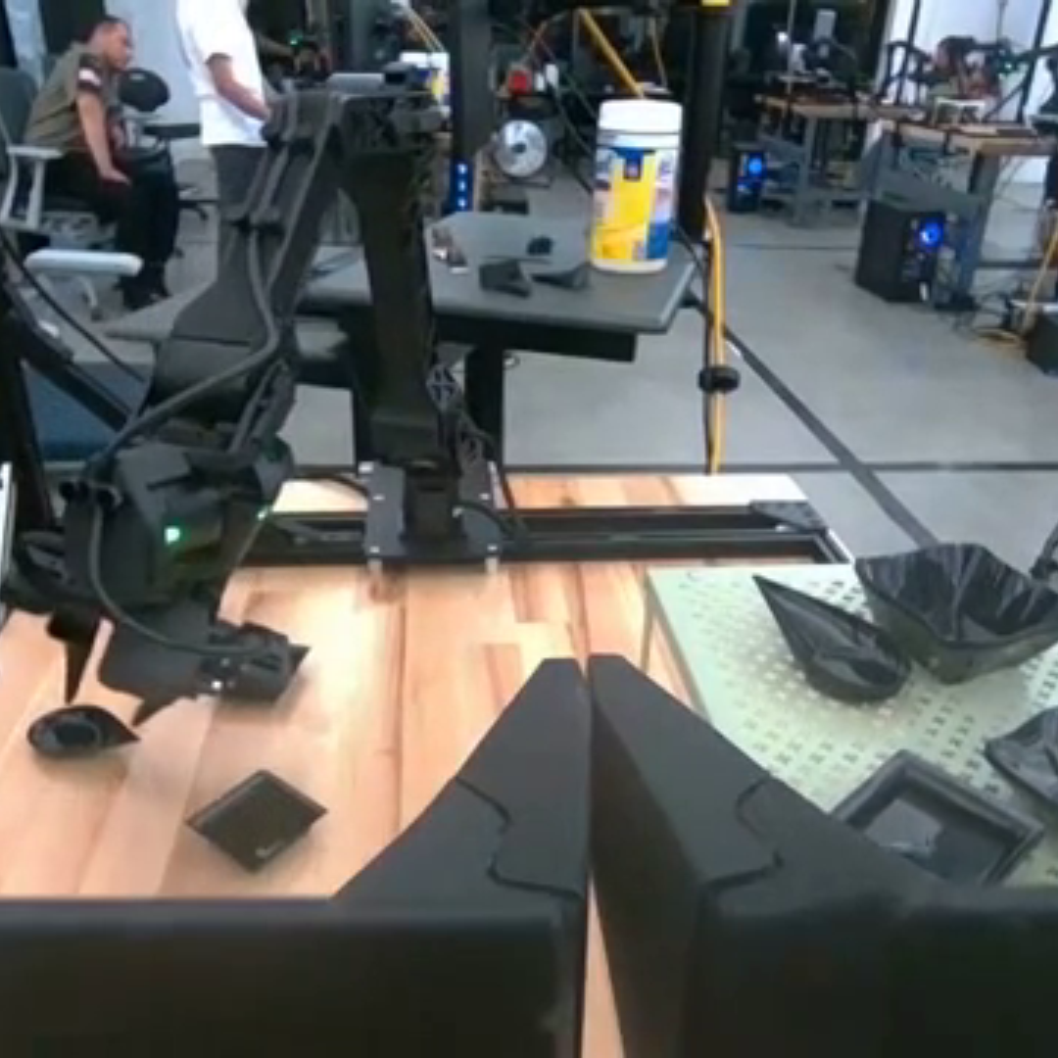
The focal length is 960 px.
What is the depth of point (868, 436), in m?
3.183
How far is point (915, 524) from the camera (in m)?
2.640
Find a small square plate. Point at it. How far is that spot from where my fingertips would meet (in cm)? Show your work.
Where the fingertips would meet: at (589, 696), depth ≈ 10.9 cm
Small square plate: at (260, 815), depth ≈ 57.9 cm
Forward = object depth − fingertip depth = 57.9 − 10.9 = 47.0 cm
Right of the fingertips ≈ -15.4 cm
Down from the fingertips ≈ 15.3 cm
Straight-line distance = √(forward² + right² + down²) = √(47.0² + (-15.4)² + 15.3²) = 51.8 cm
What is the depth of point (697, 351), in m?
3.799
